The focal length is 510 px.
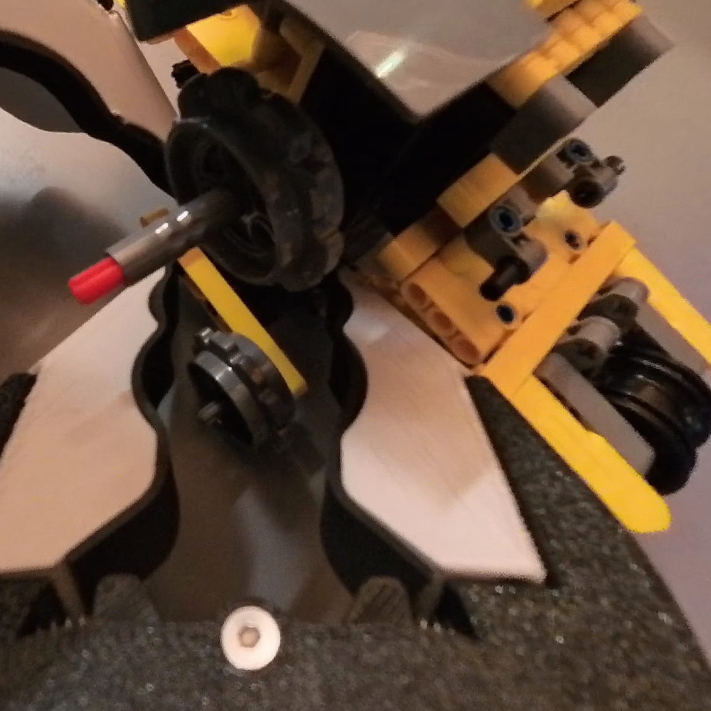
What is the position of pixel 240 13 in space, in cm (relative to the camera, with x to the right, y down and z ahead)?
(-2.7, -7.8, 10.6)

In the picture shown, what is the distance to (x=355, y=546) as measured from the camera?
7.8 centimetres

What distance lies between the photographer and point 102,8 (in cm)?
10.4

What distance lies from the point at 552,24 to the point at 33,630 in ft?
0.371

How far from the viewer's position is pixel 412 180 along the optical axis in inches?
3.97

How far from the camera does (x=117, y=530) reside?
6.3 cm

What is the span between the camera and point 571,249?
0.436 feet

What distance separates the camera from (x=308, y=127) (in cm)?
7.1

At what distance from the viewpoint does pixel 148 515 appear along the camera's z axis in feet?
0.219

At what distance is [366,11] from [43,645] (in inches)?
2.89

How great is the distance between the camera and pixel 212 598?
0.465ft

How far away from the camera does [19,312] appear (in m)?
0.139

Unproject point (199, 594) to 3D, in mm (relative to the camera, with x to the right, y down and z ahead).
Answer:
(-45, 66, 140)

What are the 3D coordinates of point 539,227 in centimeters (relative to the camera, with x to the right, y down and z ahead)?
(4.2, -3.1, 13.0)
